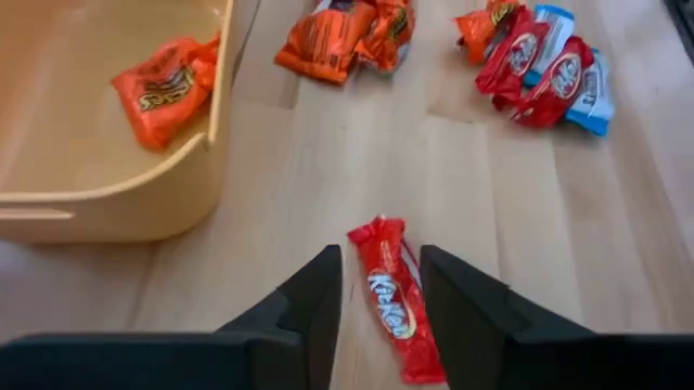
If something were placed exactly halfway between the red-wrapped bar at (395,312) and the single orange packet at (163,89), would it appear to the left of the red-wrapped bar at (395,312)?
yes
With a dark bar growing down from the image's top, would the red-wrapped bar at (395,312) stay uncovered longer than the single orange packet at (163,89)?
yes
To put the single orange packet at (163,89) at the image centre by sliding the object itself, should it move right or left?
right
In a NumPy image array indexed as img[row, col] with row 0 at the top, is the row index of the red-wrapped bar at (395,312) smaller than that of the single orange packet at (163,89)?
no
